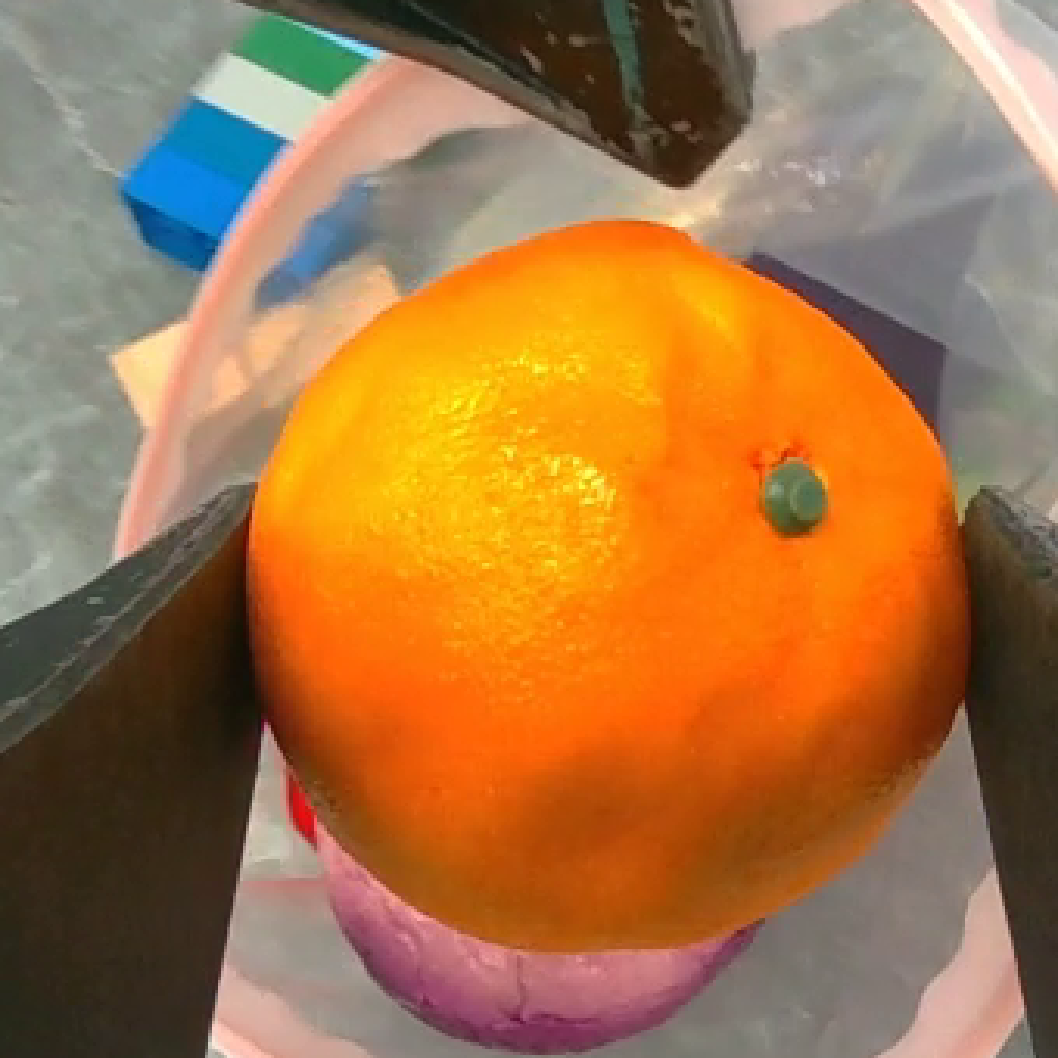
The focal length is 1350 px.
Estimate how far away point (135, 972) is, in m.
0.102
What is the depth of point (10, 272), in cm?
40.9
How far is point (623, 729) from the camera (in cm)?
11.1
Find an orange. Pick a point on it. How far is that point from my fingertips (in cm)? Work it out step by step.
Where the fingertips would meet: pixel (620, 514), depth ≈ 15.0 cm
Orange: pixel (608, 599), depth ≈ 11.2 cm
Forward = object depth − fingertip depth = 11.2 − 15.0 = -3.8 cm
Right of the fingertips ≈ -0.1 cm
Down from the fingertips ≈ 0.3 cm
Distance = √(forward² + right² + down²) = √((-3.8)² + (-0.1)² + 0.3²) = 3.8 cm
